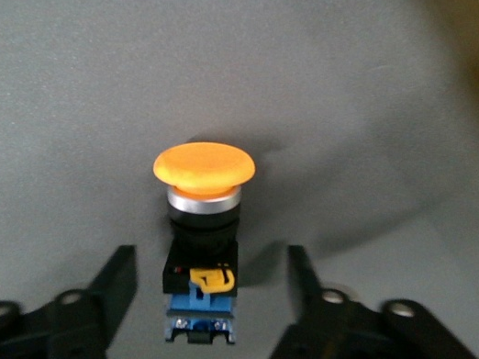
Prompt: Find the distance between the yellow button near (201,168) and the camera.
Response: 0.136 m

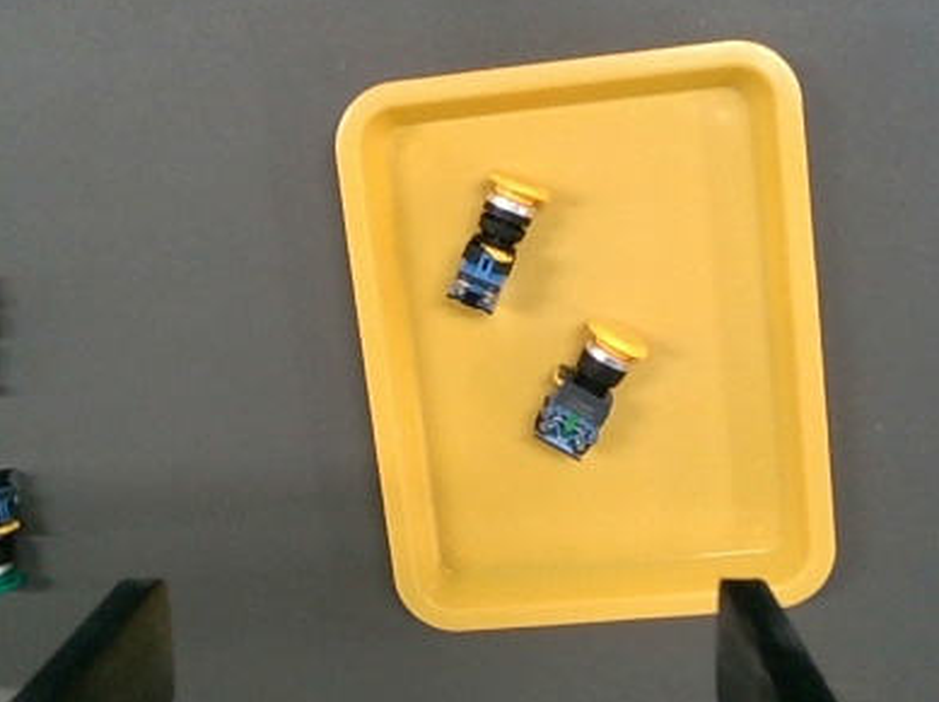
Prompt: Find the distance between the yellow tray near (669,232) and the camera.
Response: 0.560 m

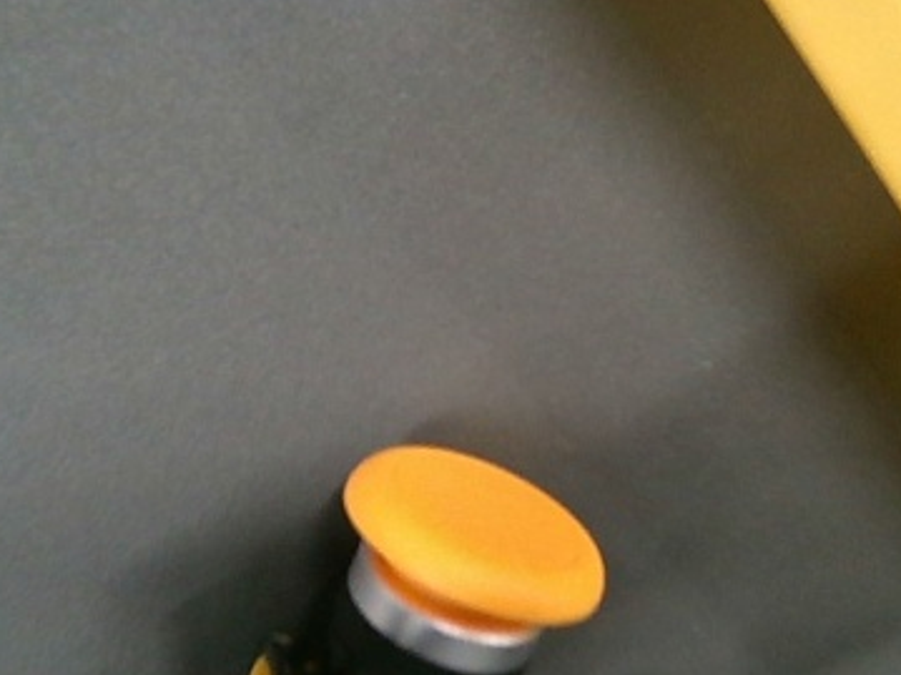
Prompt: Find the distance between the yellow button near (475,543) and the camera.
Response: 0.136 m

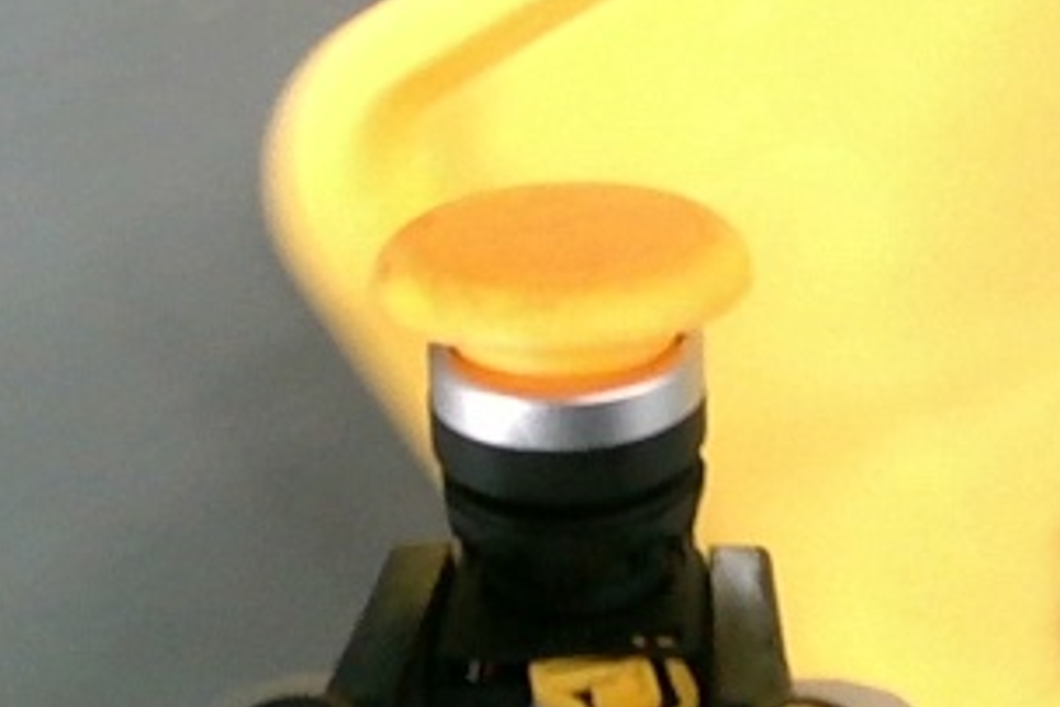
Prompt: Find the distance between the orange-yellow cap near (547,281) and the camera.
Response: 0.139 m

